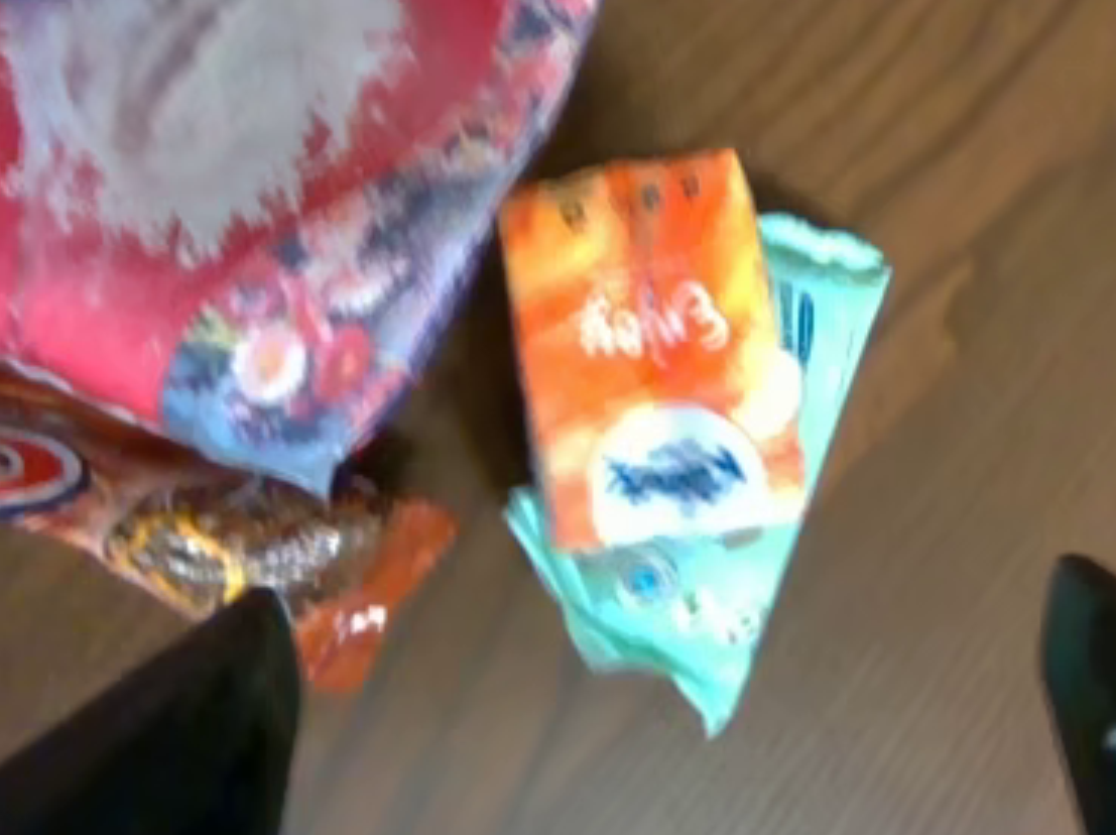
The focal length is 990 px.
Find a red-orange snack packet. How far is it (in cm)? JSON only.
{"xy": [657, 367], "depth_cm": 19.1}
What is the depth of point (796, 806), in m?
0.250
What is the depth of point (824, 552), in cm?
26.0
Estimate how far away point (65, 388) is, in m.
0.183
